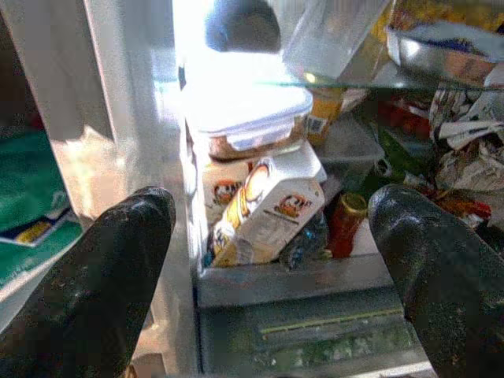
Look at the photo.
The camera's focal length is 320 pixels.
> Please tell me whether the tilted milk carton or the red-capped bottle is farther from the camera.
the red-capped bottle
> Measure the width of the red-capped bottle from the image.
~1.5in
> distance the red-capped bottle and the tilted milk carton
~4.7in
